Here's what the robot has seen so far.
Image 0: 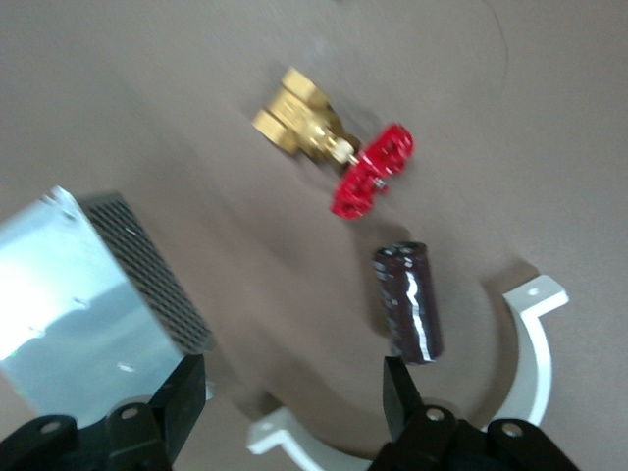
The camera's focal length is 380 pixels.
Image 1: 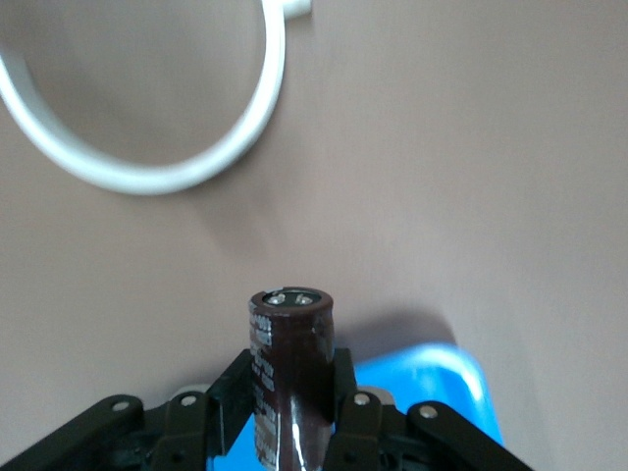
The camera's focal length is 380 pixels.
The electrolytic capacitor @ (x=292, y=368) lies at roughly 0.126 m from the camera.
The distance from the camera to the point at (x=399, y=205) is 0.248 m.
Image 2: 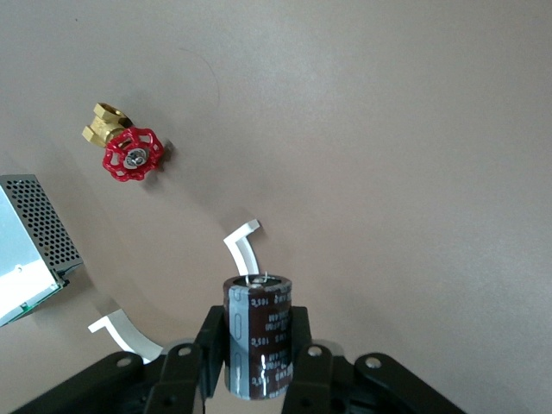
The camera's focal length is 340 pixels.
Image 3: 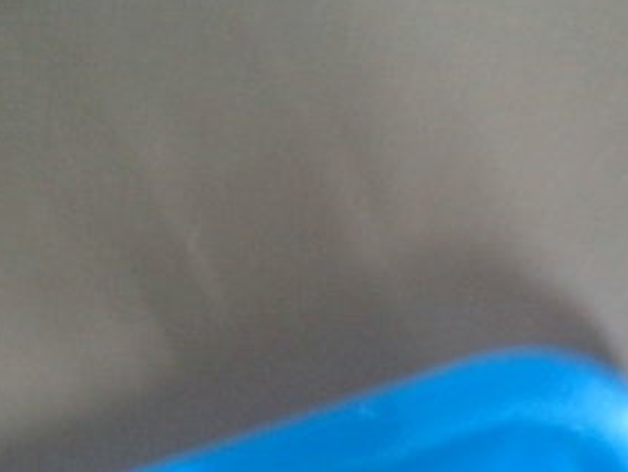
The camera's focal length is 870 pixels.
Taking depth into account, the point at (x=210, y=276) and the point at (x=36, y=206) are 0.047 m apart.
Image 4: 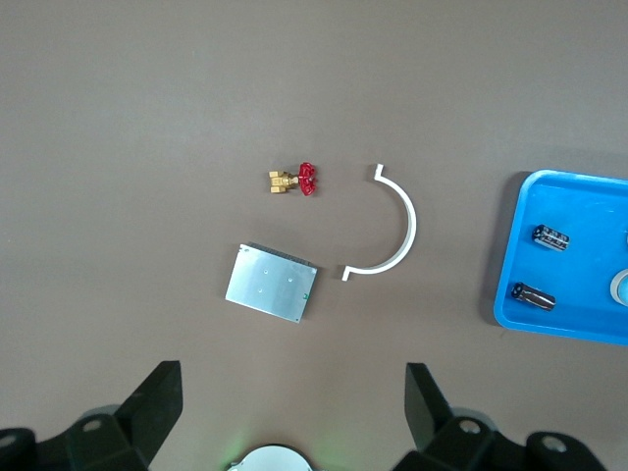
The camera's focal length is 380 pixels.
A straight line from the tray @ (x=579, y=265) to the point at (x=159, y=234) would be 0.714 m long.
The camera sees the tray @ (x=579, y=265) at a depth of 0.633 m.
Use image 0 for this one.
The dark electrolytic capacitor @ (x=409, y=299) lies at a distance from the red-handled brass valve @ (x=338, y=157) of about 0.082 m.
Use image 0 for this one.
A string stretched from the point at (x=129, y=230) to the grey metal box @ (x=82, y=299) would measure 0.044 m.
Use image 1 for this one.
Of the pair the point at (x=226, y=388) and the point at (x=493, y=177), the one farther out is the point at (x=493, y=177).
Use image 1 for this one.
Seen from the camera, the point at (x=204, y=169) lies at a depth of 0.219 m.
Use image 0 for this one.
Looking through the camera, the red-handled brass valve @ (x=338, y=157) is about 0.181 m away.
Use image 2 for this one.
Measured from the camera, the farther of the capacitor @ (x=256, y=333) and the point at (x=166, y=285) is the point at (x=166, y=285).
